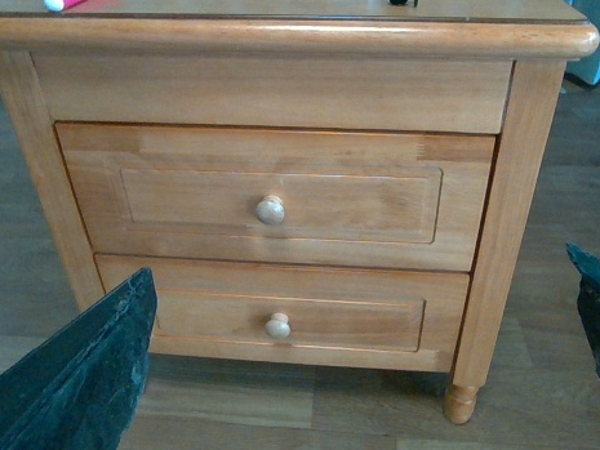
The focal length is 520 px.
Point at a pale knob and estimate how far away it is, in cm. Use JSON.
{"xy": [270, 212], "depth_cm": 43.9}
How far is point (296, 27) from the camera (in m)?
0.367
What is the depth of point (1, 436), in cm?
6.1
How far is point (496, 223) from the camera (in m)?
0.448
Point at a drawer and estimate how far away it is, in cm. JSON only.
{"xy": [187, 192], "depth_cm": 46.0}
